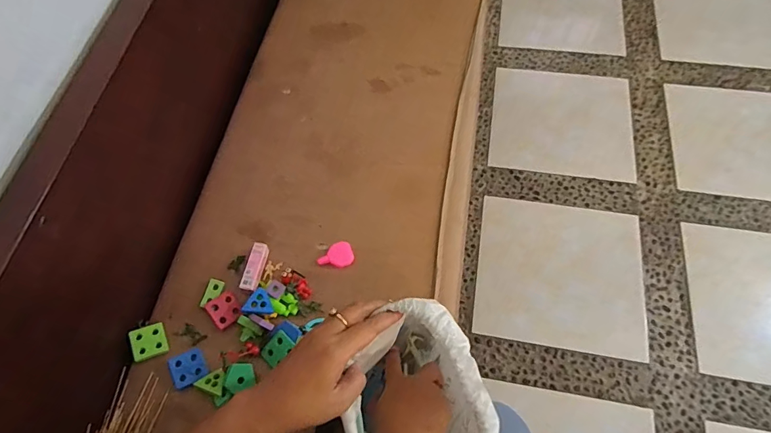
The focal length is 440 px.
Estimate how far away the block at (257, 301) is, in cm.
72.0
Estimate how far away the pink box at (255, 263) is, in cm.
75.1
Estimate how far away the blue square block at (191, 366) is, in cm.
69.0
